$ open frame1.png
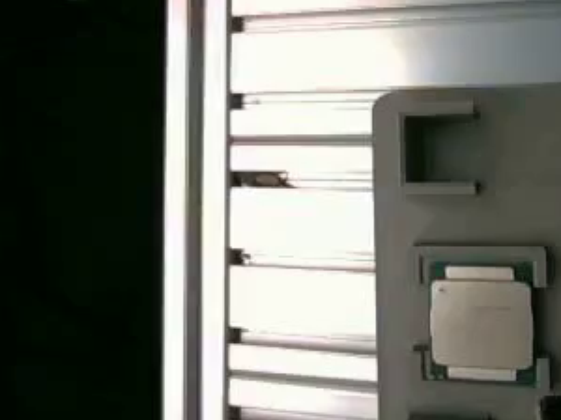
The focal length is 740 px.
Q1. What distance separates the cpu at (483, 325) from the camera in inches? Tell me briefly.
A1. 12.5 inches or so.

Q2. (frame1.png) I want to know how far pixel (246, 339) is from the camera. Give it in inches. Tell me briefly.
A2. Somewhere near 14.6 inches.

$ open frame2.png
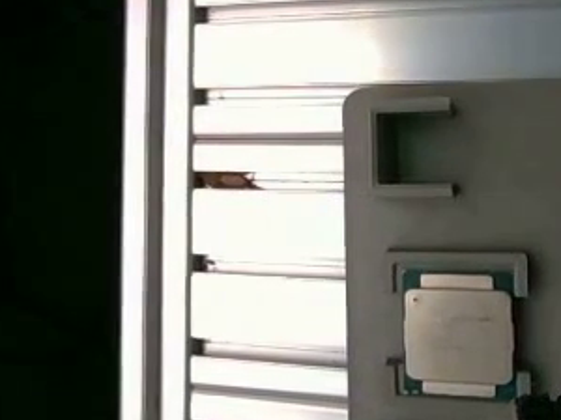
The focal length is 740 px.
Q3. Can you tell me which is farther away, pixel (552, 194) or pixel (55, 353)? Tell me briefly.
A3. Pixel (55, 353) is further away.

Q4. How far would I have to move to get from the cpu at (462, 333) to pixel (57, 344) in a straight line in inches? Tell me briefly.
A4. I'd say 46.2 inches.

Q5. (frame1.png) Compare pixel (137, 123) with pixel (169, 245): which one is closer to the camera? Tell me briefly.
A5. Pixel (169, 245), it seems.

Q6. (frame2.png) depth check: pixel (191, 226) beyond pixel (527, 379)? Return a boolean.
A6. True

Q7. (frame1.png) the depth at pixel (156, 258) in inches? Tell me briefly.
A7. Roughly 51.7 inches.

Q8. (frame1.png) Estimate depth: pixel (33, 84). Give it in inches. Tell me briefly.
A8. I'd estimate 54.2 inches.

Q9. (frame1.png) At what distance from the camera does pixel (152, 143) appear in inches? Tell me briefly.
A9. 51.4 inches from the camera.

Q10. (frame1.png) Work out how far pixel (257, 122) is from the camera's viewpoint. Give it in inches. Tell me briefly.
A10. I'd say 14.2 inches.

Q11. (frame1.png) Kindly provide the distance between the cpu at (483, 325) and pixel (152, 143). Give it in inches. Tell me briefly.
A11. About 41.3 inches apart.

